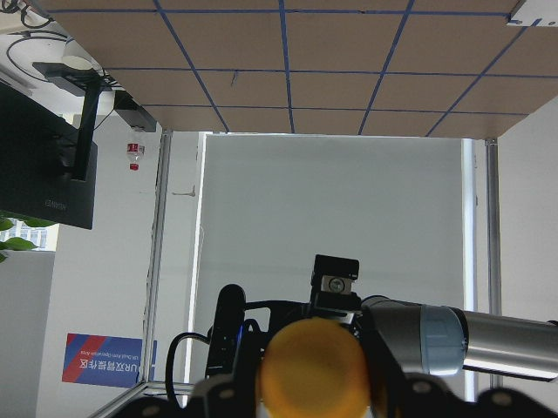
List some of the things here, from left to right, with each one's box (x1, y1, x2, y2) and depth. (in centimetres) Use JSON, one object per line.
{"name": "black monitor", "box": [0, 83, 97, 229], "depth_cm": 113.1}
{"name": "white plastic object", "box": [61, 37, 92, 71], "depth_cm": 99.3}
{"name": "blue and red sign", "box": [62, 334, 142, 388], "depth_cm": 237.7}
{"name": "clear plastic bottle", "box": [126, 126, 145, 171], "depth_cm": 147.8}

